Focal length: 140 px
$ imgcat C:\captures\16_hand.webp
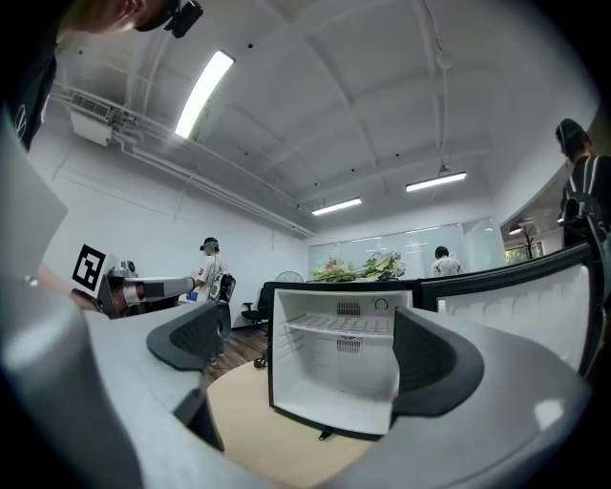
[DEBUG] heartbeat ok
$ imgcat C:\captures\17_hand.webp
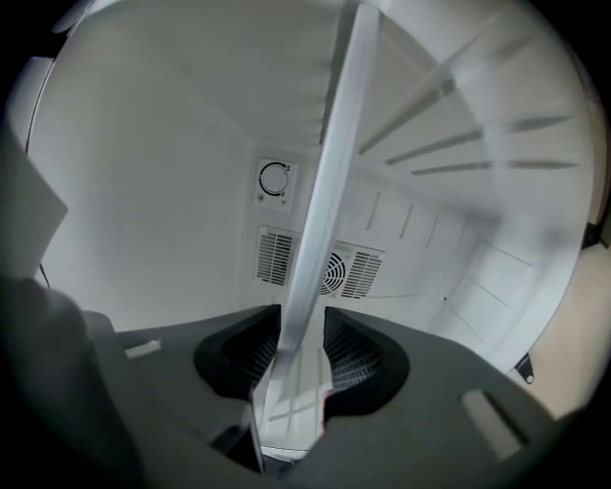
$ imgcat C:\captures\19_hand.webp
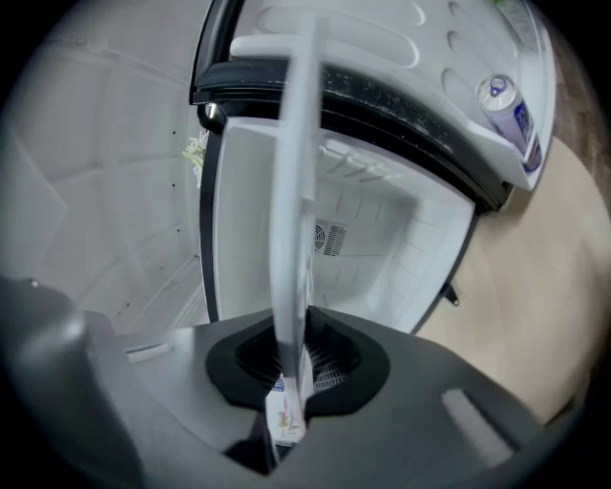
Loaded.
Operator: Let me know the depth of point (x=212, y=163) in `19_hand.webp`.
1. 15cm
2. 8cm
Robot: 1. 15cm
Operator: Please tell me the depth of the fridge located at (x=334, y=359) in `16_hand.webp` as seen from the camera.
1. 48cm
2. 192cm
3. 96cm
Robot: 1. 48cm
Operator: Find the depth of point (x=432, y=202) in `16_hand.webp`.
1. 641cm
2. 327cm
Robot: 2. 327cm
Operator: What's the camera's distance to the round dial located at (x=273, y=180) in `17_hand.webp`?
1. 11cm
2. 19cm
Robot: 2. 19cm
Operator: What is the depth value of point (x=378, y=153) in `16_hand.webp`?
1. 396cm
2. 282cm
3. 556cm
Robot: 2. 282cm
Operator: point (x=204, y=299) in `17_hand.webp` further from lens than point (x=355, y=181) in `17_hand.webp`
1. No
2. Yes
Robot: 2. Yes
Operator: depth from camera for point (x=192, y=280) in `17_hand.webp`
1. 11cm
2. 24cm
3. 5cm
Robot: 2. 24cm
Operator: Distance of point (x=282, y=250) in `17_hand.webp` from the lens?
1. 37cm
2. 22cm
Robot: 2. 22cm
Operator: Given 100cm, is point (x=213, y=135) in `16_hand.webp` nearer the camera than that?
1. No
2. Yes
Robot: 1. No
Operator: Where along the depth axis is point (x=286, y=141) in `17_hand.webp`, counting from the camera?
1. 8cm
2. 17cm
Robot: 2. 17cm
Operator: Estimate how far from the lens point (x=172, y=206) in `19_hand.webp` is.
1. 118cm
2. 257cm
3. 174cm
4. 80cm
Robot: 2. 257cm
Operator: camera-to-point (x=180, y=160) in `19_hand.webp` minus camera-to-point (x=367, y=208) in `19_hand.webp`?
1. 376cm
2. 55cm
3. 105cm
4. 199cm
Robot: 4. 199cm
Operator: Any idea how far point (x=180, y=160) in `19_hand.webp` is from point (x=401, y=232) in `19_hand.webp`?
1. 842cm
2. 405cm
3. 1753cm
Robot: 2. 405cm
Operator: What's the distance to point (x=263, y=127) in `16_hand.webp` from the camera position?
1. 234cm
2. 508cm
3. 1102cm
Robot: 1. 234cm
